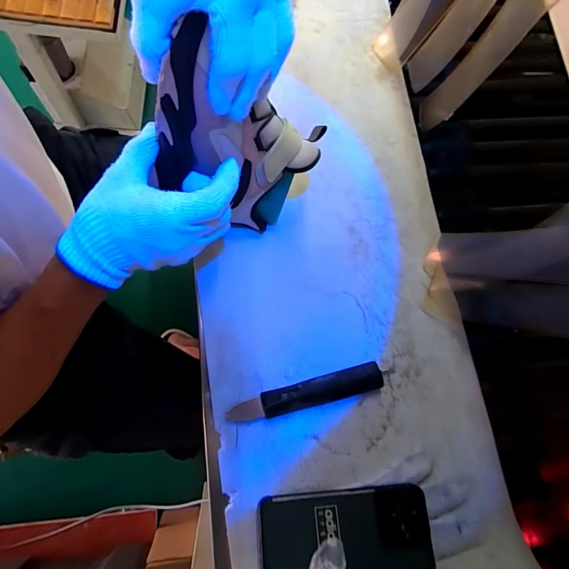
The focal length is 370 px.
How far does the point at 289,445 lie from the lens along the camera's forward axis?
38.8 centimetres

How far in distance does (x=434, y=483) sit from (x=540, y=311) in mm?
205

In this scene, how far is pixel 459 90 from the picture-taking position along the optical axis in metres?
0.432

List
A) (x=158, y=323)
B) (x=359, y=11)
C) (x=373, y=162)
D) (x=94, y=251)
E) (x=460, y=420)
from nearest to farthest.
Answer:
1. (x=94, y=251)
2. (x=460, y=420)
3. (x=373, y=162)
4. (x=359, y=11)
5. (x=158, y=323)

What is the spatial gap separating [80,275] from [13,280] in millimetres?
88

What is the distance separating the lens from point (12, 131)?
315 millimetres

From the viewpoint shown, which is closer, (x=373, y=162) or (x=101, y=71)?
(x=373, y=162)

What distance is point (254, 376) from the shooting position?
39.3 cm

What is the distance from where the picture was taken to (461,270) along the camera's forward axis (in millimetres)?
410

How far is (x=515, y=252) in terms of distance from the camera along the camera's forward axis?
35.3cm

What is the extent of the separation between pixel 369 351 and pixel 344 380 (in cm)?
4.7

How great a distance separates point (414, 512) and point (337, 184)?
1.186ft

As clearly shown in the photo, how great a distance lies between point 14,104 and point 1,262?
0.484 feet

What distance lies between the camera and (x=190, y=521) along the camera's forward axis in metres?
0.872

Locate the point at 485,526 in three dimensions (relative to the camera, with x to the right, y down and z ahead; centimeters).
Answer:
(20.6, 24.9, 39.7)

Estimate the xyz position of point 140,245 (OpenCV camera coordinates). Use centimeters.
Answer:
(-12.1, -3.3, 30.0)

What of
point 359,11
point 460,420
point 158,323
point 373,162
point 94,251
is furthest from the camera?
point 158,323

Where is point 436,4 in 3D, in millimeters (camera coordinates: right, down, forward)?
(178, -329, 435)

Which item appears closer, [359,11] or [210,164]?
[210,164]

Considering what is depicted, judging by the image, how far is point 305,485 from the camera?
38.1 cm

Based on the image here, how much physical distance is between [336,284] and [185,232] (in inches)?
7.73

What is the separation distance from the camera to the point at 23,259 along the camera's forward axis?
333mm
